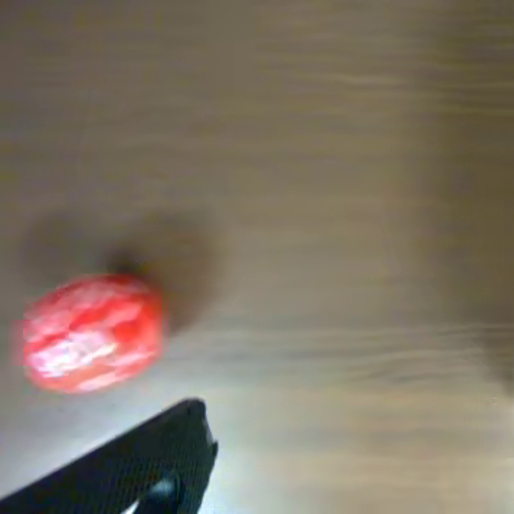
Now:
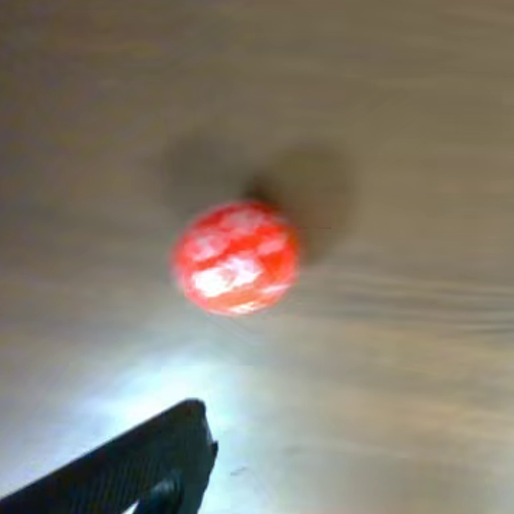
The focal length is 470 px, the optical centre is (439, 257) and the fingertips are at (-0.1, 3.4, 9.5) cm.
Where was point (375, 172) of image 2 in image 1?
[234, 233]
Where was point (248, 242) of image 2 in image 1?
[91, 316]
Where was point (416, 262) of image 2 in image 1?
[286, 316]
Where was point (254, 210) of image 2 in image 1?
[105, 283]
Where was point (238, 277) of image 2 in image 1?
[85, 351]
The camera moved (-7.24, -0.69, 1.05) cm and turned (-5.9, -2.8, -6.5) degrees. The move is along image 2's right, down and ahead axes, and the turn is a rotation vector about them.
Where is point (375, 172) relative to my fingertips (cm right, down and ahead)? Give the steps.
Same point in image 1: (234, 233)
Lens distortion: small
Without the rotation = (234, 233) rotated by (5.9, 2.8, 6.5) degrees = (265, 163)
Shift in x = 265 - 375 = -110 px
Pixels from centre = 265 - 439 = -174 px
Depth = (focal length * move right - pixels from centre * move ahead) / shift = (470 * (-7.24) - (-174) * 1.05) / (-110) = (-3402.8 - (-182.7)) / (-110) = -3220.1 / (-110) = 29.3 cm
Right of the camera = (x - centre x) * depth / focal length = (375 - 439) * 29.3 / 470 = -4.0 cm
Down from the camera = (y - centre y) * depth / focal length = (172 - 257) * 29.3 / 470 = -5.3 cm
Offset = (right, down, depth) - fingertips = (-4.0, -5.3, 29.3) - (-0.1, 3.4, 9.5) = (-3.9, -8.7, 19.8) cm
Would closing now pinch that exact spot? no
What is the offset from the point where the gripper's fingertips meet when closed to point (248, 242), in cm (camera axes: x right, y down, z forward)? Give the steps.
Same point in image 1: (91, 316)
Lens distortion: small
Without the rotation = (91, 316) rotated by (5.9, 2.8, 6.5) degrees = (125, 229)
Shift in x = 125 - 248 = -123 px
Pixels from centre = 125 - 439 = -314 px
Depth = (focal length * move right - pixels from centre * move ahead) / shift = (470 * (-7.24) - (-314) * 1.05) / (-123) = (-3402.8 - (-329.7)) / (-123) = -3073.1 / (-123) = 25.0 cm
Right of the camera = (x - centre x) * depth / focal length = (248 - 439) * 25.0 / 470 = -10.2 cm
Down from the camera = (y - centre y) * depth / focal length = (242 - 257) * 25.0 / 470 = -0.8 cm
Offset = (right, down, depth) - fingertips = (-10.2, -0.8, 25.0) - (-0.1, 3.4, 9.5) = (-10.1, -4.2, 15.5) cm
Would closing now pinch that exact spot? no
